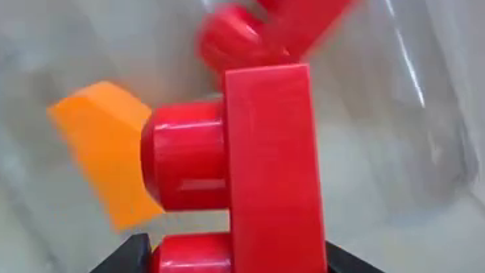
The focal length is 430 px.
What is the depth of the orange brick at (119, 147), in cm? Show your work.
Actual size ≈ 6.3 cm
Endpoints: (85, 89), (159, 214)
Size in the image = √((159 - 85)² + (214 - 89)²) = 145 px
Depth = focal length · actual size / size in the image = 430 · 6.3 / 145 = 18.7 cm
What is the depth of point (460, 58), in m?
0.181
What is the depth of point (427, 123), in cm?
19.2
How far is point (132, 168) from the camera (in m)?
0.186
